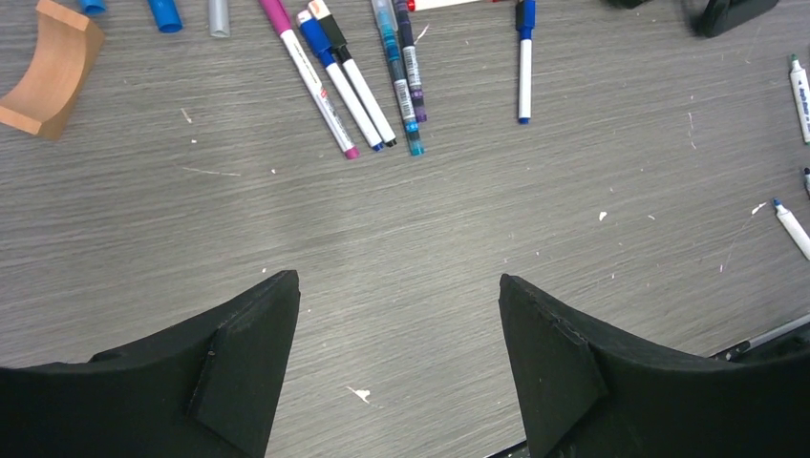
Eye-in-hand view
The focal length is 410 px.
**Along the approach axis, how far is the pink cap at 282,19 ahead of the jaws?
A) 0.215 metres B) 0.461 metres**
A)

**distance from camera to the curved wooden block at 37,104?
A) 0.375 metres B) 0.240 metres C) 0.154 metres D) 0.585 metres**
B)

**How far must the fingertips go to be at the pen at 310,75?
A) 0.769 metres B) 0.206 metres C) 1.486 metres D) 0.398 metres**
B)

**What's the sideways correction so the jaws line up with the curved wooden block at 37,104?
A) 0.213 metres right B) 0.213 metres left**
B)

**Hey, is the hand aimed at the pink cap at 282,19 to within about 0.05 metres?
A) No B) Yes**
A)

